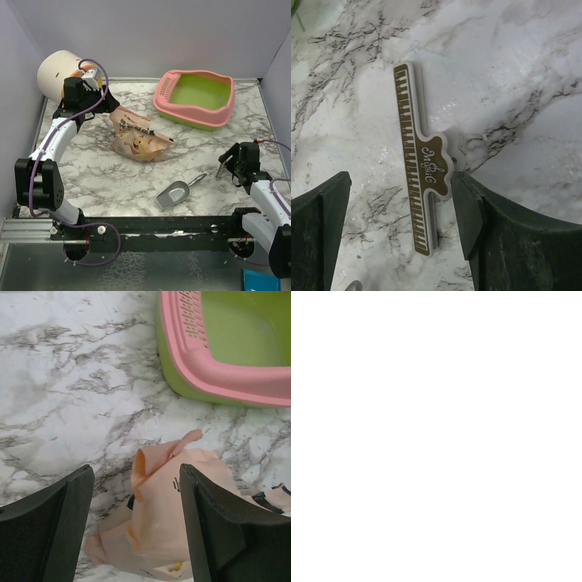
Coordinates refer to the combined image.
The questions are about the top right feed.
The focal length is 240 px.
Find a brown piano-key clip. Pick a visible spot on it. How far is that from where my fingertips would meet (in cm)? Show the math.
Where the fingertips would meet: pixel (400, 175), depth ≈ 14.9 cm
Brown piano-key clip: pixel (419, 170), depth ≈ 17.5 cm
Ahead = object depth - fingertip depth = 17.5 - 14.9 = 2.6 cm
Right of the fingertips ≈ 1.3 cm
Down from the fingertips ≈ -0.1 cm
Straight-line distance = √(ahead² + right² + down²) = √(2.6² + 1.3² + (-0.1)²) = 2.9 cm
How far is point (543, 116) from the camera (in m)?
0.148
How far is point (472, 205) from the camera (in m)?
0.105
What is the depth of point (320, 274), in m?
0.098
